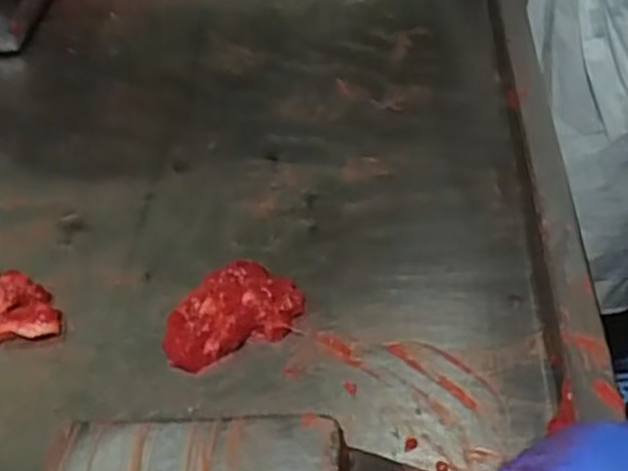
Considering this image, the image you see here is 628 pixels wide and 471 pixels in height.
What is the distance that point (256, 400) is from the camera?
0.654m

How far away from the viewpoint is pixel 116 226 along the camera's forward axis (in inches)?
32.72

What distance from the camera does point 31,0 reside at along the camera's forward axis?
1121mm

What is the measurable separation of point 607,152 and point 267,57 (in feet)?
1.404

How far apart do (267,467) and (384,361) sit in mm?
208

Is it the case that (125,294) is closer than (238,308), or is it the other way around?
(238,308)

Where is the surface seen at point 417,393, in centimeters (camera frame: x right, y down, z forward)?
(8.4, 12.8, 62.3)

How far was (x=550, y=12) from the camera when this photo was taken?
94.1cm

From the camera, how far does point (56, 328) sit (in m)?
0.735

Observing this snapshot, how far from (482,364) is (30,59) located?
778 millimetres

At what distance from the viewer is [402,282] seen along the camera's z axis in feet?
2.311

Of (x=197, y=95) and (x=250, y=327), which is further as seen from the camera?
(x=197, y=95)

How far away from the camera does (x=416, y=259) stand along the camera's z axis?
28.41 inches

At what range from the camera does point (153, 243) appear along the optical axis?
0.804 meters

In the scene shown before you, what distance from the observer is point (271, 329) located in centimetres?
68.5

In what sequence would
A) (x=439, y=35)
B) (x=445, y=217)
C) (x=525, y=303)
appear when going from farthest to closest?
1. (x=439, y=35)
2. (x=445, y=217)
3. (x=525, y=303)

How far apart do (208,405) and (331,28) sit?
53.2 cm

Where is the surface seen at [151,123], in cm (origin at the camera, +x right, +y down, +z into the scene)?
(-19.3, -13.3, 92.2)

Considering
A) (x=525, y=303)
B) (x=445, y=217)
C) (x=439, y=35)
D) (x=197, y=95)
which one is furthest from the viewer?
(x=197, y=95)

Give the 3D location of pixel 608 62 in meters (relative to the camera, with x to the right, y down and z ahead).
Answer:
(0.335, -0.197, 0.867)

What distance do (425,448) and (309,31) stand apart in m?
0.605

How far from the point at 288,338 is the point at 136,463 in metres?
0.224
